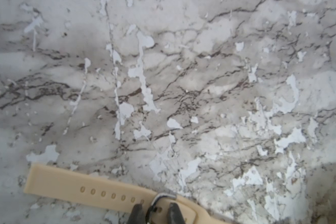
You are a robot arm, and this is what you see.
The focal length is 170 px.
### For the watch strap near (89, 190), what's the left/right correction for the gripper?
left: 3.3 cm

